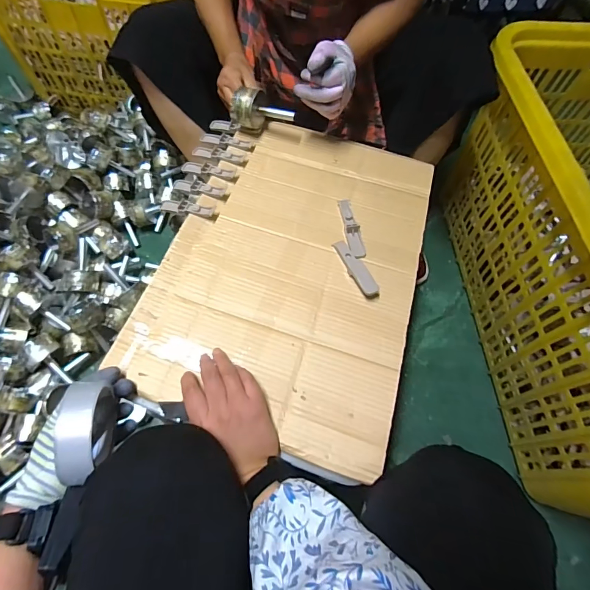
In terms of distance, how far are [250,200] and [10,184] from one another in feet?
1.708

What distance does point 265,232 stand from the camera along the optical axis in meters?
0.558

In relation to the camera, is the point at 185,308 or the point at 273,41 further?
the point at 273,41

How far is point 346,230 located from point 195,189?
244 mm

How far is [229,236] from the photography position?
0.546m

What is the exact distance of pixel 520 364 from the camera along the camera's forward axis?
0.702m

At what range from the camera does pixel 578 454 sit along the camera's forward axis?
62.9 centimetres

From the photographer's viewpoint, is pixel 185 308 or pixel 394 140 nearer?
pixel 185 308

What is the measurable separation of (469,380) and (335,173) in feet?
1.632

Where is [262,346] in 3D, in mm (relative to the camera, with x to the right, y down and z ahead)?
(-44, 63, 482)

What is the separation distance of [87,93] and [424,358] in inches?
42.35

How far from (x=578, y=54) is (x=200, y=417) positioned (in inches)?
36.36

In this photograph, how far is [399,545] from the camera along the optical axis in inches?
14.24

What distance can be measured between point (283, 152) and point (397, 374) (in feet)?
1.304

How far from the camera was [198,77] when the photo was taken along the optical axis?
2.233 feet

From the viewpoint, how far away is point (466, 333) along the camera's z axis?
83.9 centimetres

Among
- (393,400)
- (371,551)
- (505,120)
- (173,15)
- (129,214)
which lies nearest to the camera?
(371,551)

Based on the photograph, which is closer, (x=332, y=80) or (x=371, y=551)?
(x=371, y=551)

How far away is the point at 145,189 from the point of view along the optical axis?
86.8 cm

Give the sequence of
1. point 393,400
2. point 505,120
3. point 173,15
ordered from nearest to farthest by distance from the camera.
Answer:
point 393,400 < point 173,15 < point 505,120

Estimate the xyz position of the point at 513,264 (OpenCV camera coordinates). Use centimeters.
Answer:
(38.1, -5.7, 68.2)

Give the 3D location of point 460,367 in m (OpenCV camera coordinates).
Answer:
(0.329, 0.143, 0.796)

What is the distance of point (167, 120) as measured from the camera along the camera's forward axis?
2.338ft
